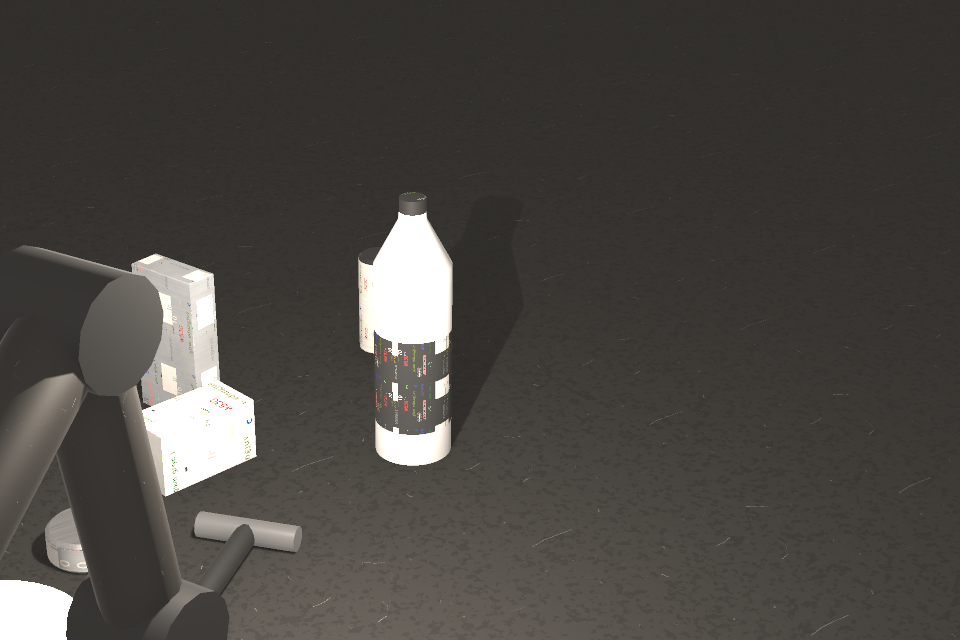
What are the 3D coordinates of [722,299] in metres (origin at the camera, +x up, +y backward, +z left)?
(0.029, -2.286, -0.340)

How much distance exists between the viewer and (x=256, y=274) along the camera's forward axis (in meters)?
2.34

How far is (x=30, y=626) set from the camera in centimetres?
156.9

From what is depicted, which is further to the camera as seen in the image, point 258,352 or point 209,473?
point 258,352

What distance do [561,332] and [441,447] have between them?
372 millimetres

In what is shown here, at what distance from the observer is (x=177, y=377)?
6.324 feet

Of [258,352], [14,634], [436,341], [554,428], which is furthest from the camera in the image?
[258,352]

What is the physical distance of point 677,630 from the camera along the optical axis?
1.58 meters

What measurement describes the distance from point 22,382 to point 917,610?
940 millimetres

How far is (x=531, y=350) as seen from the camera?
6.995ft

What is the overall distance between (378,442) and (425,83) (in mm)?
1436

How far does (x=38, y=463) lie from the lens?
1.09m

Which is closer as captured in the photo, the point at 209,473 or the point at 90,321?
the point at 90,321

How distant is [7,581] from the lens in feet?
5.29

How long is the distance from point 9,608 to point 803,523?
83.0cm

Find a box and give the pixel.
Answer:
[182,329]

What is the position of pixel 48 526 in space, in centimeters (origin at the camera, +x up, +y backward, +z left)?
(-21.2, -167.2, 44.3)

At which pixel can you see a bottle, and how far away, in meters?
(412, 339), 1.792 meters

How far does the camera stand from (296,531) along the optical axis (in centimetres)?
168.9
